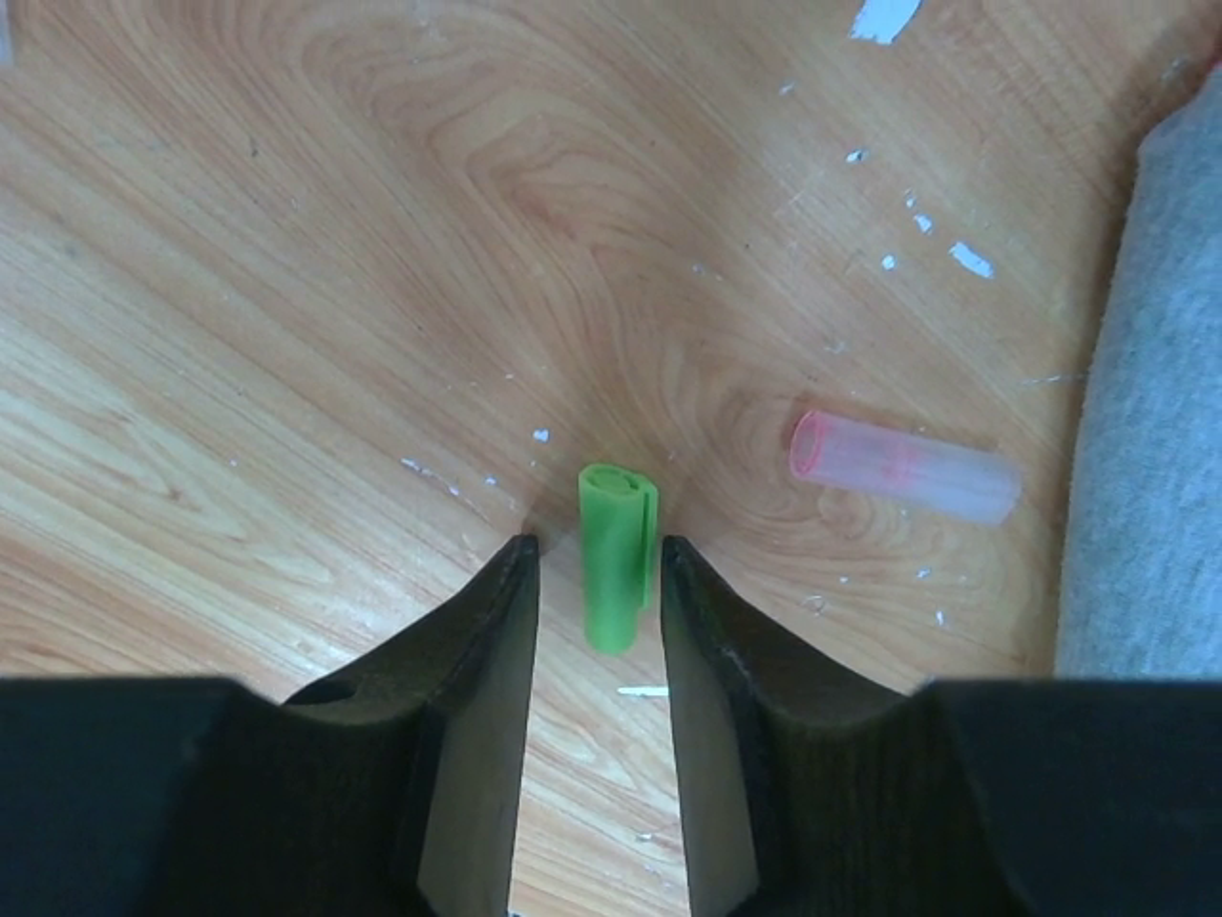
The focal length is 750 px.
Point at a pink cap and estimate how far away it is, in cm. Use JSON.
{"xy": [974, 486], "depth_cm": 12.9}
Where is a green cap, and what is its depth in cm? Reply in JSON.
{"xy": [617, 497], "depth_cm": 13.7}
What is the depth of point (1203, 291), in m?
0.100
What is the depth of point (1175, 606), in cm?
12.2
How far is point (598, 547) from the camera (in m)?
0.144
